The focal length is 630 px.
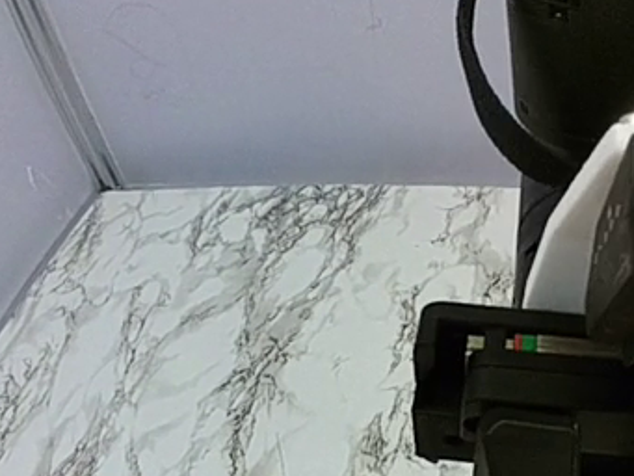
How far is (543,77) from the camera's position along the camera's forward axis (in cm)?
16.0

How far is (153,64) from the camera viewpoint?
0.774 metres

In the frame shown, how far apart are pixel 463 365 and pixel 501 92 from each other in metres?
0.570

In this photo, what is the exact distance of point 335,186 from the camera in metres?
0.737

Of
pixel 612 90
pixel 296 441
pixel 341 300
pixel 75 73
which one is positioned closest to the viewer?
pixel 612 90

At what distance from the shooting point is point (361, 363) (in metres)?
0.532

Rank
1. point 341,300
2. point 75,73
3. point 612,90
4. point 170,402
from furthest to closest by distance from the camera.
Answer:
point 75,73
point 341,300
point 170,402
point 612,90

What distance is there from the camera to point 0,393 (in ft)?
2.036

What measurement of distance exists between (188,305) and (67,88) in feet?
1.302

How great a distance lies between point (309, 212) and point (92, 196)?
14.86 inches

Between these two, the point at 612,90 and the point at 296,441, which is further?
the point at 296,441

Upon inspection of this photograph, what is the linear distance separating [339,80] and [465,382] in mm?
618

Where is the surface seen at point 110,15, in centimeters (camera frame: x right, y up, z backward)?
(-26.5, 28.4, -74.2)

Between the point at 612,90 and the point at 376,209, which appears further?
the point at 376,209

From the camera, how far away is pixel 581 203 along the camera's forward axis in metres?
0.107

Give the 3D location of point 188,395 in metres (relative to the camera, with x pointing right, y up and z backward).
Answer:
(-0.119, -0.140, -0.554)

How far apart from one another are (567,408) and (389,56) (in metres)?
0.603

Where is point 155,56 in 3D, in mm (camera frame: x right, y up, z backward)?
(-208, 232, -767)

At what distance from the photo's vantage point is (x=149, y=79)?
0.793 meters

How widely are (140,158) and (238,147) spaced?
168 mm

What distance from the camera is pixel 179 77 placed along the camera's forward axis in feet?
2.559

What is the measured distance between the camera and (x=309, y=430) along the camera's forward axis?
493mm

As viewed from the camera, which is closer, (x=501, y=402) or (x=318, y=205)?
(x=501, y=402)
